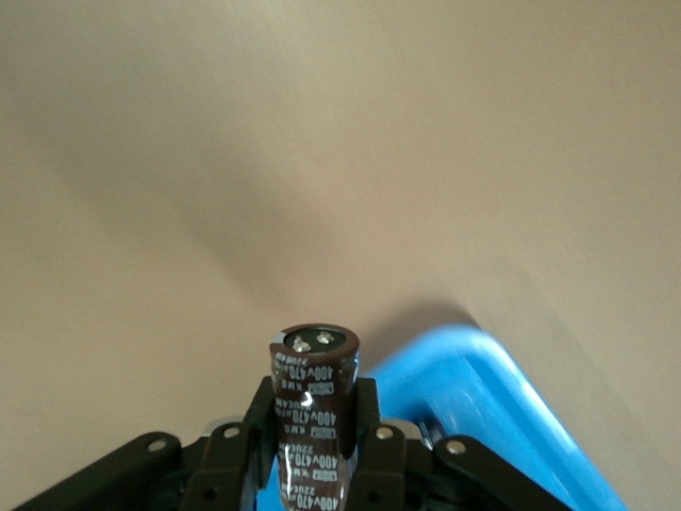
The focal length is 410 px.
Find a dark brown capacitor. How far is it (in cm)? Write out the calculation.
Pixel: (311, 427)
Edge pixels: (277, 417), (354, 417)
Span in pixels = 354 − 277 = 77 px
Physical span ≈ 2.5 cm
Depth = focal length × physical span ÷ span in pixels = 410 × 2.5 ÷ 77 = 13.3 cm
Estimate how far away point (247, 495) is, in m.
0.10
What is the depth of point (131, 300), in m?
0.28
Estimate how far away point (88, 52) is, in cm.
26.2
